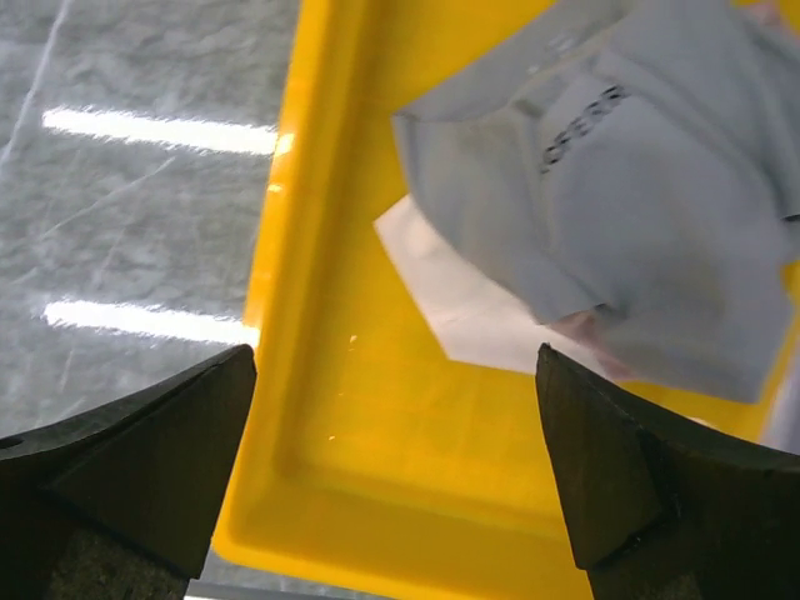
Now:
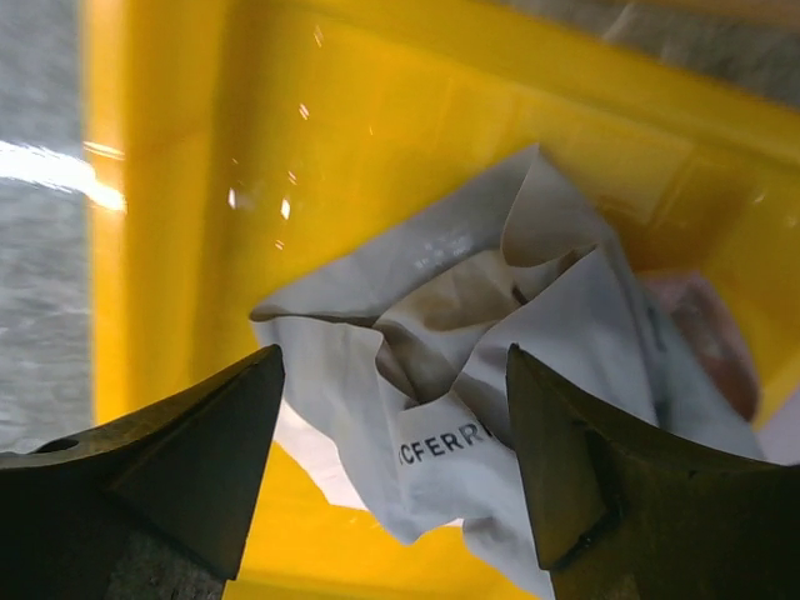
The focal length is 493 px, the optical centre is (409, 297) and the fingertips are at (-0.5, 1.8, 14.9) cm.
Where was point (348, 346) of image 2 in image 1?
[479, 131]
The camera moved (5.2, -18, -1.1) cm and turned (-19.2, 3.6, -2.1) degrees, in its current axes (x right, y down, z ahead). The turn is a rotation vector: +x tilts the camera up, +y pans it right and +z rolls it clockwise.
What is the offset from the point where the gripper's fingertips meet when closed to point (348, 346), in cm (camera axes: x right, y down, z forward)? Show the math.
In image 1: (479, 131)
Lens distortion: small
Corrected for the turn = (479, 131) rotated by (19.2, -3.6, 2.1) degrees = (469, -80)
Shift in y = -80 - 346 = -426 px
Pixels from centre = -80 - 297 = -377 px
Depth = (focal length * move down - pixels from centre * move ahead) / shift = (493 * (-18) - (-377) * (-1.1)) / (-426) = (-8874 - 414.7) / (-426) = -9288.7 / (-426) = 21.8 cm
Right of the camera = (x - centre x) * depth / focal length = (348 - 409) * 21.8 / 493 = -2.7 cm
Down from the camera = (y - centre y) * depth / focal length = (346 - 297) * 21.8 / 493 = 2.2 cm
From the fingertips = (right, down, depth) - fingertips = (-2.7, 2.2, 21.8) - (-0.5, 1.8, 14.9) = (-2.2, 0.4, 6.9) cm
Between the fingers? no
